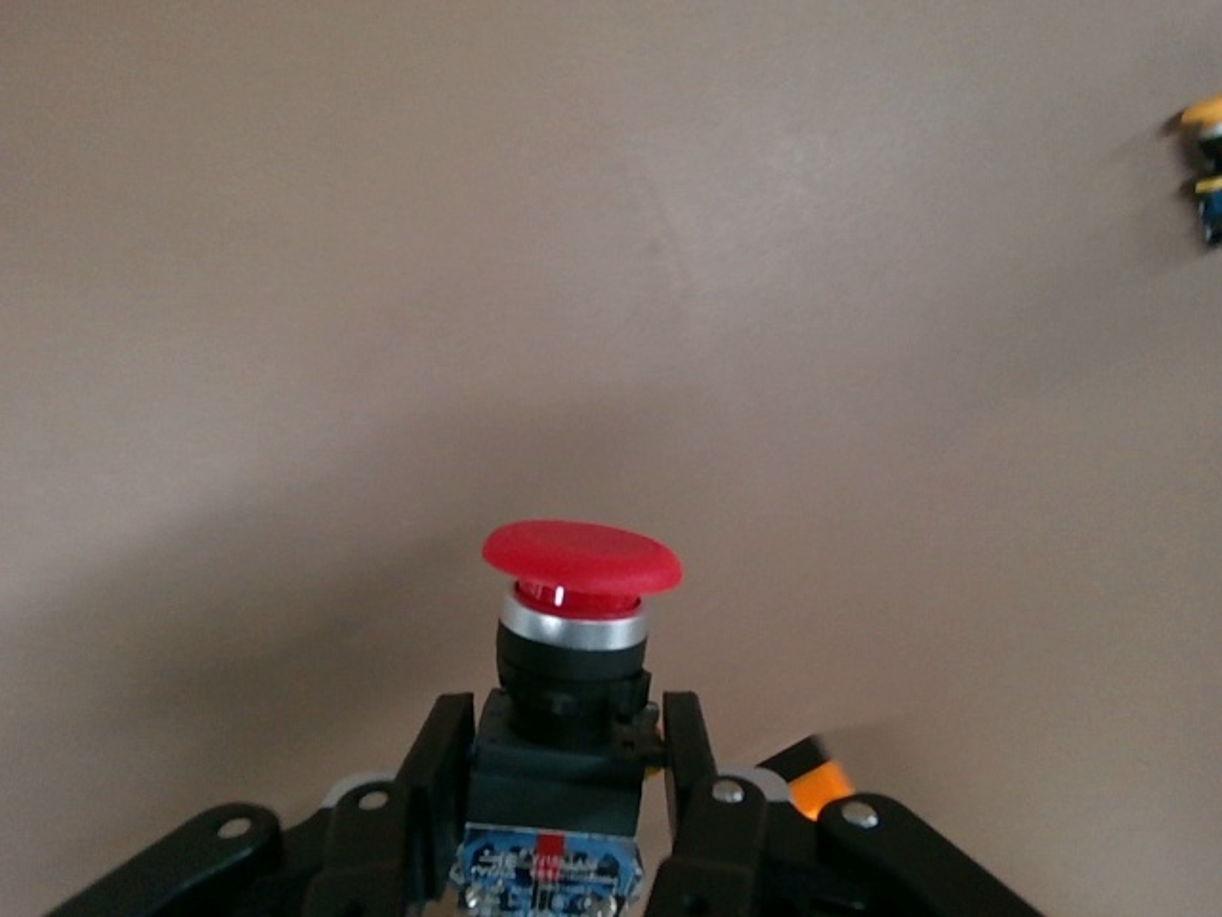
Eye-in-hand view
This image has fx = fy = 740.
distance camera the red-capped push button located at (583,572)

135 mm.

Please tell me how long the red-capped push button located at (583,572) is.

37 mm.

